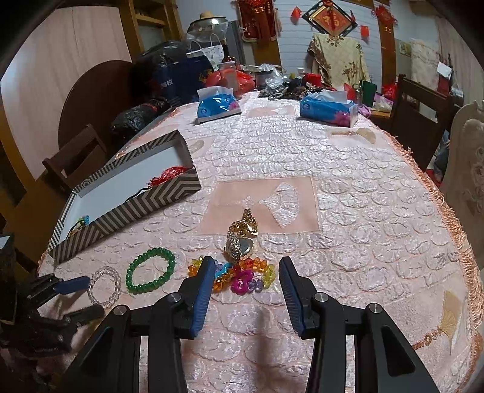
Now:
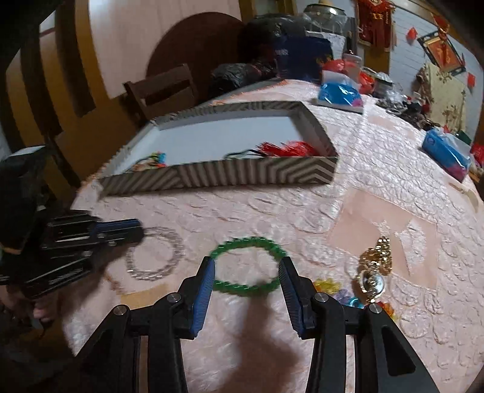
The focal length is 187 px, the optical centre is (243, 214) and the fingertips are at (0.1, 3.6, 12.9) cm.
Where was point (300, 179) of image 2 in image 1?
[176, 196]
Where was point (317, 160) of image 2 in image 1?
[178, 178]
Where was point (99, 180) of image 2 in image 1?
[50, 253]
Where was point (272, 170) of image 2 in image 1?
[152, 199]
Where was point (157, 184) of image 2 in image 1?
[87, 241]
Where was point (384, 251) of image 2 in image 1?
[247, 220]
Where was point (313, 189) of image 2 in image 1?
[187, 199]
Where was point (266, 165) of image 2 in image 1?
[146, 198]
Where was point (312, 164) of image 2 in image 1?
[177, 182]
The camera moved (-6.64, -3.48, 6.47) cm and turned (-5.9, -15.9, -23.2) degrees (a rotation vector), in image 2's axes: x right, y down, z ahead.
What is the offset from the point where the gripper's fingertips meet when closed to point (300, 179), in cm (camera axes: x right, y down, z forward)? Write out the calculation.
In image 1: (176, 196)
Lens distortion: too large to triangulate
Estimated depth ≈ 19.8 cm
Right of the camera ≈ 6.4 cm
Down from the camera ≈ -3.9 cm
From the fingertips = (right, down, depth) − fingertips = (6.4, -3.9, 19.8) − (0.1, 3.6, 12.9) = (6.3, -7.5, 6.9) cm
Would the fingertips close on that exact spot? no
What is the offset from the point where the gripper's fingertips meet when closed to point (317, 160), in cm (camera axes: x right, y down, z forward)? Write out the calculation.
In image 1: (178, 178)
Lens distortion: too large to triangulate
Estimated depth ≈ 17.7 cm
Right of the camera ≈ 7.6 cm
Down from the camera ≈ -5.6 cm
From the fingertips = (right, down, depth) − fingertips = (7.6, -5.6, 17.7) − (0.1, 3.6, 12.9) = (7.5, -9.2, 4.8) cm
Would the fingertips close on that exact spot? no
